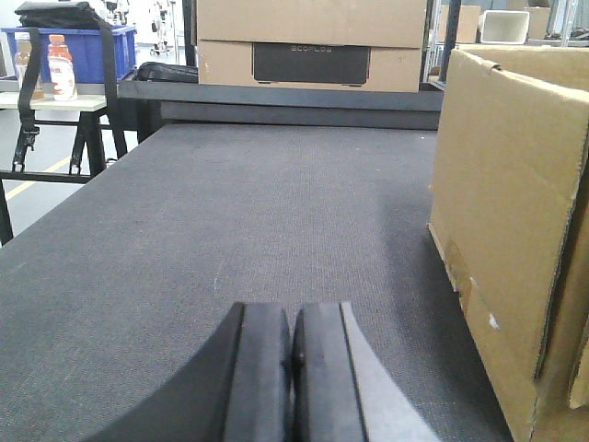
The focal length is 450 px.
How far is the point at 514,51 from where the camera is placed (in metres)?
0.448

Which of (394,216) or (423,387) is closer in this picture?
(423,387)

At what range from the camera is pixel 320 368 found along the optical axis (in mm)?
79

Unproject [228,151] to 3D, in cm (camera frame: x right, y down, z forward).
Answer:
(-9.8, -8.7, 80.9)

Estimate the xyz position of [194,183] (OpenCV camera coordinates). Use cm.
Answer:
(-12.8, -2.4, 65.6)

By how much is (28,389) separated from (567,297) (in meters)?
0.316

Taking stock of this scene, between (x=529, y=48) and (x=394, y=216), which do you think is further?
(x=394, y=216)

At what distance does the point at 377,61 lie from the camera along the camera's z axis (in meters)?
0.958

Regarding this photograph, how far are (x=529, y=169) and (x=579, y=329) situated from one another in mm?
81

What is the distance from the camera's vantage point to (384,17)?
923mm

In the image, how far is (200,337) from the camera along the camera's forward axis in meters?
0.346

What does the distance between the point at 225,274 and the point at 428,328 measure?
0.605 feet

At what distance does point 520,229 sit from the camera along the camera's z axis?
250mm

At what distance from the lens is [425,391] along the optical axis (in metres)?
0.301

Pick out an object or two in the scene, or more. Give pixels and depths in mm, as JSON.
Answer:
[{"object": "carton", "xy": [505, 229], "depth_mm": 273}, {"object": "conveyor", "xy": [249, 229], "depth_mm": 520}]

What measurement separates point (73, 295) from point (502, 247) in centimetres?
33.8

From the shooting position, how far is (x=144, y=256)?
0.458 m

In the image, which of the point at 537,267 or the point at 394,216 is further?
the point at 394,216
